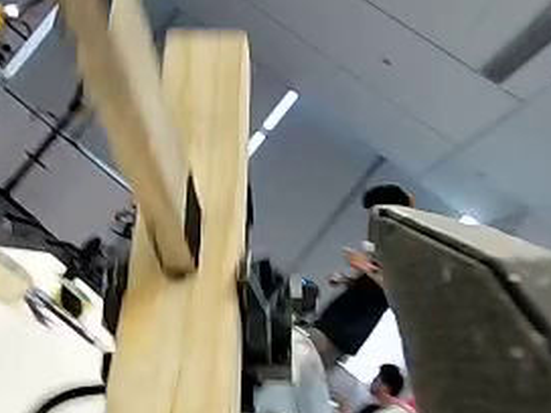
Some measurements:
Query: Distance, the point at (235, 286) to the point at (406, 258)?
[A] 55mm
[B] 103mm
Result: [B] 103mm
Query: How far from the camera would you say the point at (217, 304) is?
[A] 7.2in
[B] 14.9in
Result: [A] 7.2in
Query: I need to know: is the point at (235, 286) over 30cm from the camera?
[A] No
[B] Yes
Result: [A] No
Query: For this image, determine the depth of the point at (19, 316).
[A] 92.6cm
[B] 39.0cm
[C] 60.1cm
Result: [A] 92.6cm
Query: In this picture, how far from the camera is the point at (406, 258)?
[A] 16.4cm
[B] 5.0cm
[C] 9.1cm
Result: [C] 9.1cm
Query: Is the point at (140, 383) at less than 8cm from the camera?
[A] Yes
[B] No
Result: [B] No
